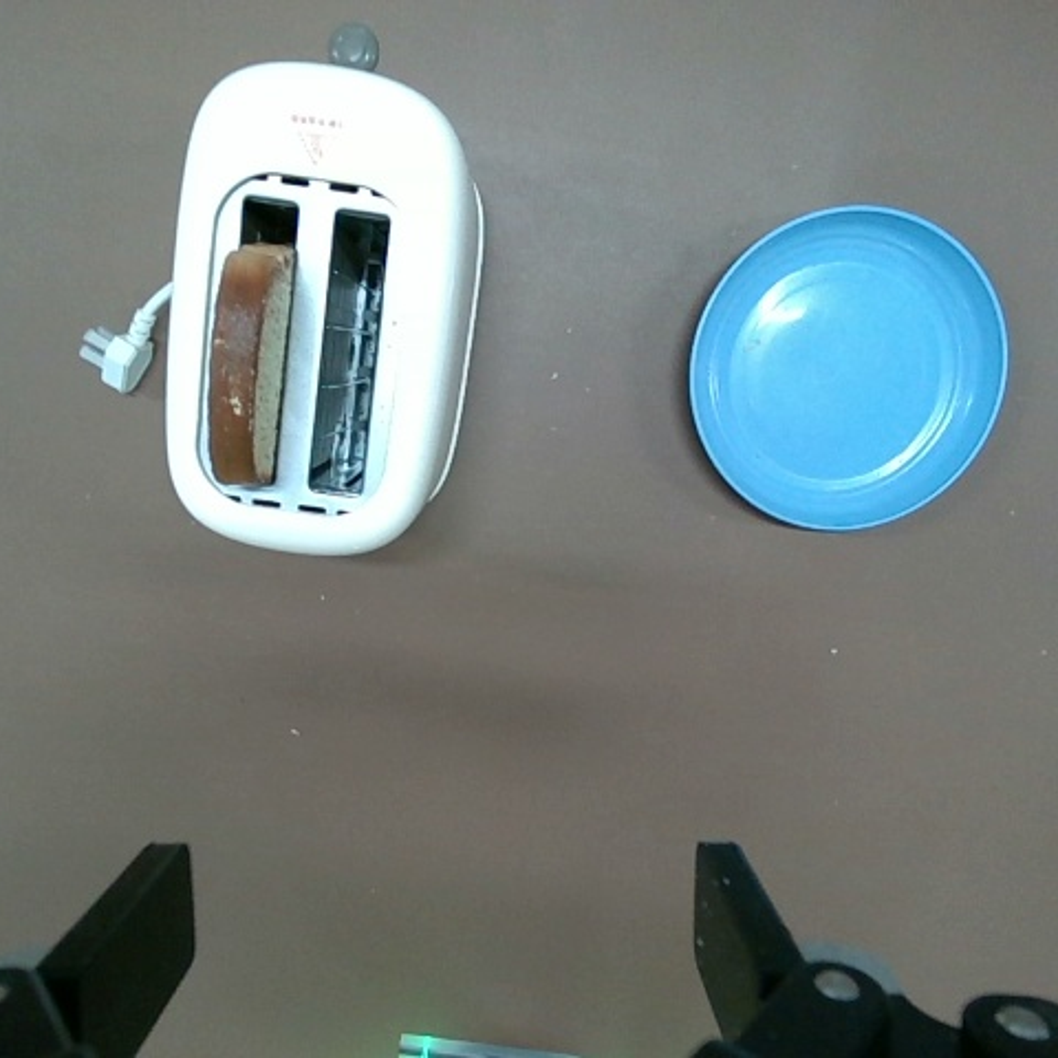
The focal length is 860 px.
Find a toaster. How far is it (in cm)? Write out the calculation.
Pixel: (417, 265)
Endpoints: (206, 527), (421, 96)
Apparent size = sqrt((421 - 206)**2 + (527 - 96)**2) = 482 px
True size ~ 22.0 cm
Depth = focal length * true size / apparent size = 860 * 22.0 / 482 = 39.3 cm
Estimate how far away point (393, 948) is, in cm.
63.7
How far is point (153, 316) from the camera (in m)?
0.527
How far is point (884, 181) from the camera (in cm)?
52.7
